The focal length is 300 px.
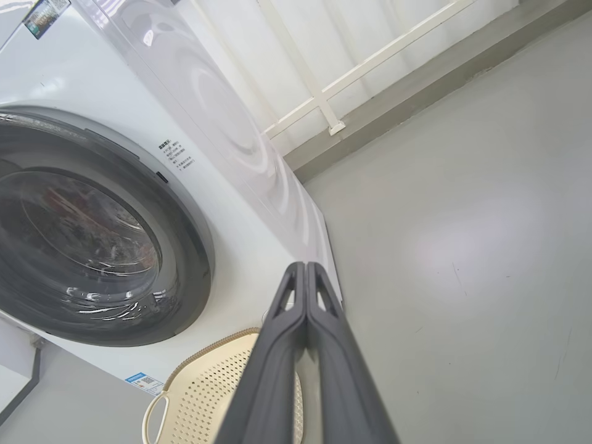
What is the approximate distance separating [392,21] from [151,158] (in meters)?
1.117

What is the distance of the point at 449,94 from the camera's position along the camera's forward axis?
45.34 inches

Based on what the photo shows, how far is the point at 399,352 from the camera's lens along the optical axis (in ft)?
1.741

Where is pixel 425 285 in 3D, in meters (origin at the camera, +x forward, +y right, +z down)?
(0.598, 0.256, 0.124)

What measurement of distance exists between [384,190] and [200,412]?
75.3 centimetres

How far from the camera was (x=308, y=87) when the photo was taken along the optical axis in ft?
3.745

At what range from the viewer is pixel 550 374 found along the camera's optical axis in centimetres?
38.5

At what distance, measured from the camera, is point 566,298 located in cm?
43.6

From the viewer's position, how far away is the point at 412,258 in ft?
2.191

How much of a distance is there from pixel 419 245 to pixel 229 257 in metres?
0.424

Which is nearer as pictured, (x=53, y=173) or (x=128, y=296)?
(x=53, y=173)

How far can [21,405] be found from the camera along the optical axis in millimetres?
1329

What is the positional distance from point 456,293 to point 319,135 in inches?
38.13

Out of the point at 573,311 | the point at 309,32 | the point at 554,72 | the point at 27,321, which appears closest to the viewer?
the point at 573,311

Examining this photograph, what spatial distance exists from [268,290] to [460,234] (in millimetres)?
418

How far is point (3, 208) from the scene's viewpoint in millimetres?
484

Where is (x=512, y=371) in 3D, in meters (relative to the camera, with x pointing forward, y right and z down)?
(0.411, 0.299, 0.207)

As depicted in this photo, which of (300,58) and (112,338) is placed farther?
(300,58)

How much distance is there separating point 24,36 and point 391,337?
69.8 centimetres

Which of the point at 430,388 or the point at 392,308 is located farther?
the point at 392,308

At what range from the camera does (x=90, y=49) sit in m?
0.356

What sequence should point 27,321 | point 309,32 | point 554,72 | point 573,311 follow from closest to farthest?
point 573,311 → point 27,321 → point 554,72 → point 309,32

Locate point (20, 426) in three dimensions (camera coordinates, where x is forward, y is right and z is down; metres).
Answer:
(1.188, -1.137, 0.845)
